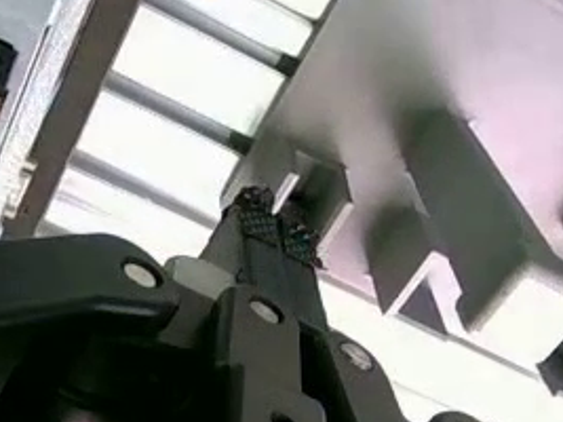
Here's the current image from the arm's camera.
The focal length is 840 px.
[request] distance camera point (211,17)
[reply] 14.0 inches
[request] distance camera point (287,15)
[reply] 14.0 inches
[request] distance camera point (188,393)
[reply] 4.3 inches
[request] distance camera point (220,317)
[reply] 4.5 inches
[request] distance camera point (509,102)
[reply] 14.7 inches
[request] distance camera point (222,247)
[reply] 6.1 inches
